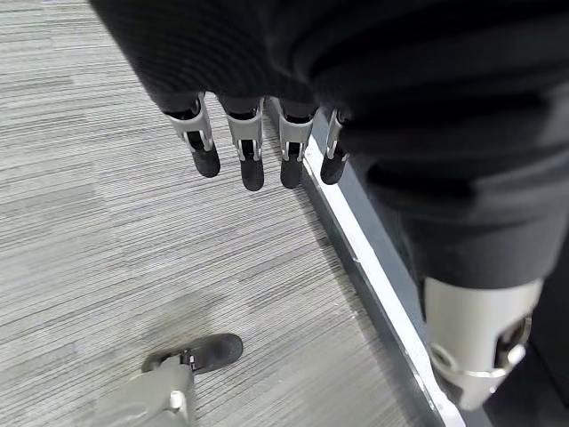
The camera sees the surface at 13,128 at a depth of 565 mm.
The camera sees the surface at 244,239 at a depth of 629 mm.
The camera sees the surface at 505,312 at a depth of 65 mm.
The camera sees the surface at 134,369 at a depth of 491 mm.
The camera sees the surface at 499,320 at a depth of 66 mm.
